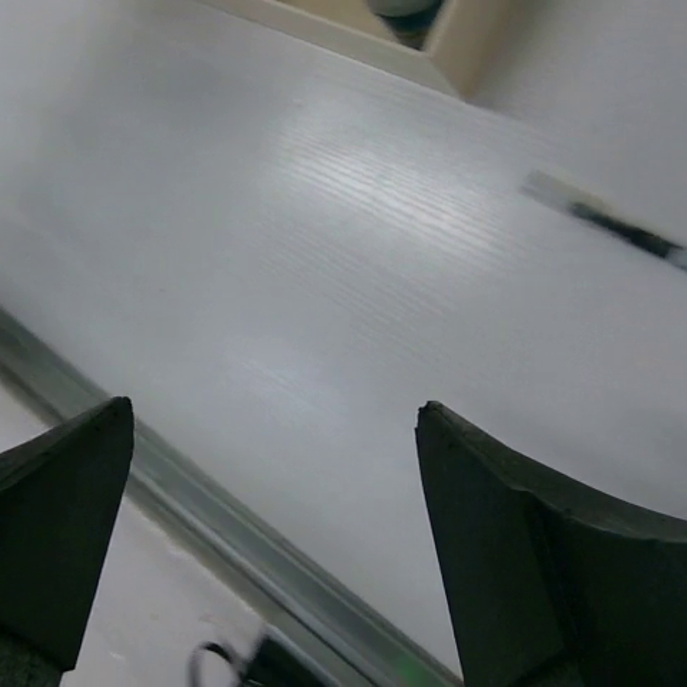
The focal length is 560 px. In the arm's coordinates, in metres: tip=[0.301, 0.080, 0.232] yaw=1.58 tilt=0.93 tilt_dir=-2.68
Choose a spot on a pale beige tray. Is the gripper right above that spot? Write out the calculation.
Pale beige tray: pixel (464, 35)
Going straight down, the gripper lands at: (467, 351)
Offset right in the picture: about 0.007 m
Offset up in the picture: about 0.162 m
Picture right, in the arm's axes = (cos(yaw), sin(yaw)) = (cos(1.58), sin(1.58)) = (-0.009, 1.000)
Picture up, in the arm's axes = (-sin(yaw), cos(yaw)) = (-1.000, -0.009)
Move = offset right * picture right + offset up * picture up = 0.007 * (-0.009, 1.000) + 0.162 * (-1.000, -0.009) = (-0.162, 0.006) m
Target = tip + move = (0.301, 0.080) + (-0.162, 0.006) = (0.139, 0.086) m
Length of the move = sqrt((-0.162)^2 + 0.006^2) = 0.162 m
Lined up (within 0.02 m)? 0.162 >= 0.02, so no
